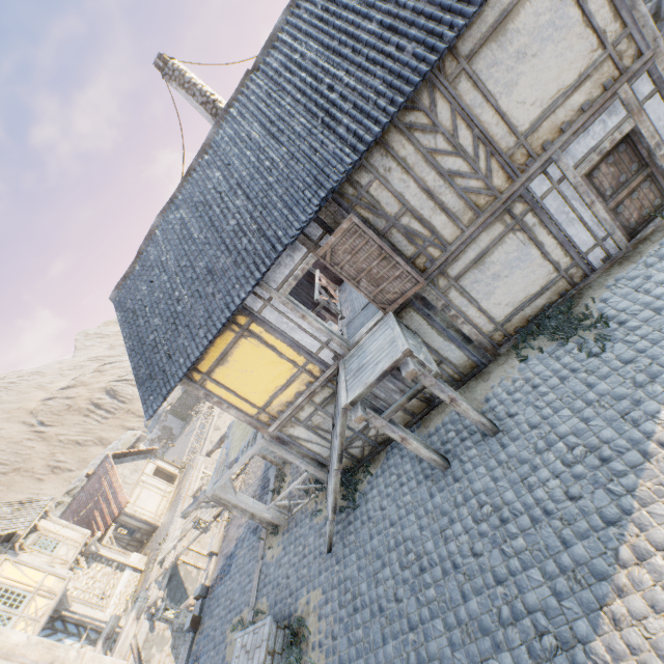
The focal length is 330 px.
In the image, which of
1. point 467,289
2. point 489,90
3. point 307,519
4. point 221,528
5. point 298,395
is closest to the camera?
point 489,90

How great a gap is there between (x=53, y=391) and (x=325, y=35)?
325 ft

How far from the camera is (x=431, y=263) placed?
7.39 meters

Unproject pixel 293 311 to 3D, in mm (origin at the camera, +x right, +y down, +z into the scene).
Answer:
(-917, -477, 7824)

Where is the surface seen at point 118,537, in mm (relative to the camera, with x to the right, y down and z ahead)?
(-15714, 15178, 24469)

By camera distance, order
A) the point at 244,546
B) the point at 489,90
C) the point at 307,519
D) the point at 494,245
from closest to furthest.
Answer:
1. the point at 489,90
2. the point at 494,245
3. the point at 307,519
4. the point at 244,546

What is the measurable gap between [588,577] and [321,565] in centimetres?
652

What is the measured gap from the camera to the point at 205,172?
8.62 metres

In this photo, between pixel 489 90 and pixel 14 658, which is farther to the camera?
pixel 489 90

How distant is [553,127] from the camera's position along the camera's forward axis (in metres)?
6.30

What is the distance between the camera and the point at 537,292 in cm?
778

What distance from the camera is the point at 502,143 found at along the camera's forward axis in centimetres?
641

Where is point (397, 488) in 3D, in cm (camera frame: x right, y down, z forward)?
(169, 402, 854)

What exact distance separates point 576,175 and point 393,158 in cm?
369

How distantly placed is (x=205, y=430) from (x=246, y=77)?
29301 mm

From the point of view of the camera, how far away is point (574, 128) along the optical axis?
6.28 m

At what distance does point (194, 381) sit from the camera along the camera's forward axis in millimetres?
8719

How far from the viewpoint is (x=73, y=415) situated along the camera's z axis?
68812mm

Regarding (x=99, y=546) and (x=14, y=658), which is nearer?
(x=14, y=658)

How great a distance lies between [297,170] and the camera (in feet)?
21.8

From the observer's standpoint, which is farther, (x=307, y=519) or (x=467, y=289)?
(x=307, y=519)

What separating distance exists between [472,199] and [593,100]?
2.58 meters

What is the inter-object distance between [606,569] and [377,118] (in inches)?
304
